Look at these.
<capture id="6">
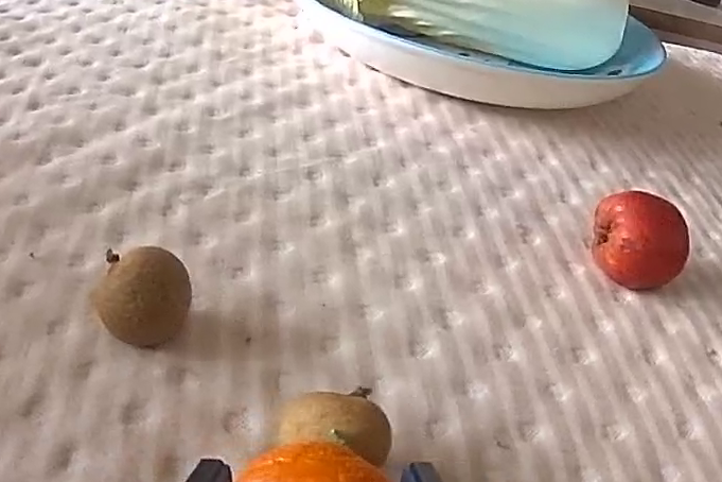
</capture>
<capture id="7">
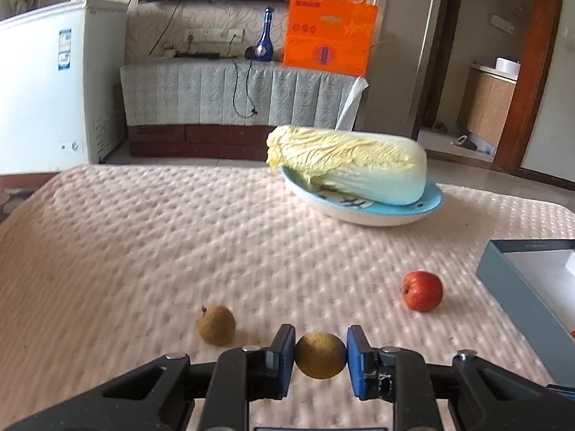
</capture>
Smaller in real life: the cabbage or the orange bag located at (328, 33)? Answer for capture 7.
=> cabbage
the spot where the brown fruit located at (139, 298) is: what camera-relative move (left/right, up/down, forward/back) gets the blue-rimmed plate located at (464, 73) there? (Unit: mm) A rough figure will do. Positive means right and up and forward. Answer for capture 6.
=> -110, -97, -132
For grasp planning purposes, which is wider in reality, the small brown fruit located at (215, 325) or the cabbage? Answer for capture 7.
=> cabbage
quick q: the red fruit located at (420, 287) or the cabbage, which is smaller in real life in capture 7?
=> red fruit
